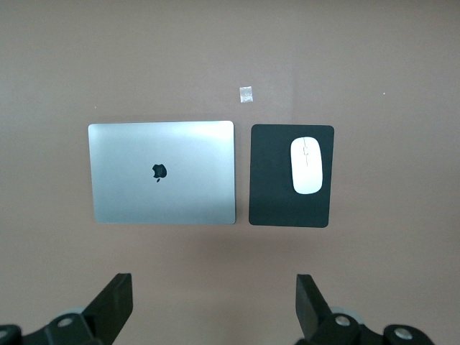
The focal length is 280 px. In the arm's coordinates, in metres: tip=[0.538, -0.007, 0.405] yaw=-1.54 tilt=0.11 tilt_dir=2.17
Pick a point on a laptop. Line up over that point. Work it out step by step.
Laptop: at (162, 172)
Where the gripper would land: (245, 177)
Gap right in the picture: about -0.171 m
Gap up in the picture: about 0.011 m
Picture right, in the arm's axes = (cos(yaw), sin(yaw)) = (cos(-1.54), sin(-1.54)) = (0.031, -1.000)
Picture up, in the arm's axes = (-sin(yaw), cos(yaw)) = (1.000, 0.031)
Move = gap right * picture right + gap up * picture up = -0.171 * (0.031, -1.000) + 0.011 * (1.000, 0.031) = (0.006, 0.171) m
Goal = tip + move = (0.538, -0.007) + (0.006, 0.171) = (0.544, 0.164) m
Distance to move = sqrt(0.006^2 + 0.171^2) = 0.171 m
Lined up before moving (within 0.02 m)? 0.171 >= 0.02, so no
